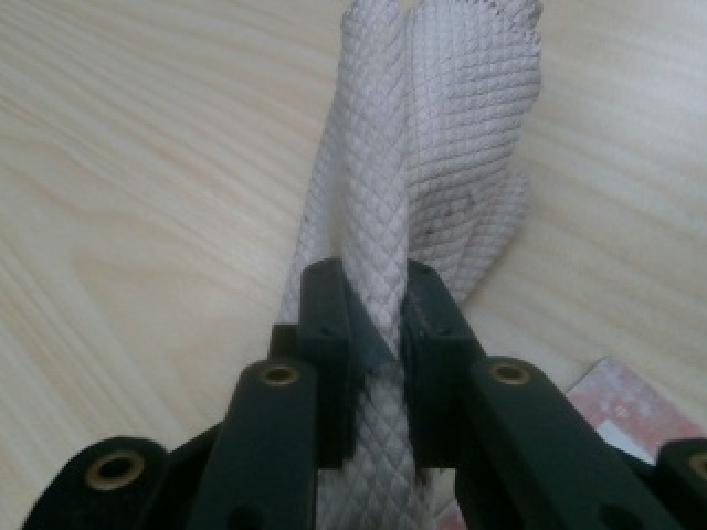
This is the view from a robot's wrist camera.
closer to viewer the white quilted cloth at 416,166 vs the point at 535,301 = white quilted cloth at 416,166
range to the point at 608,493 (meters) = 0.049
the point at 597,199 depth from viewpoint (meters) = 0.150
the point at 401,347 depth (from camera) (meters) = 0.082
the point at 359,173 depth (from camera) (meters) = 0.093
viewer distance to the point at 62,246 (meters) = 0.166
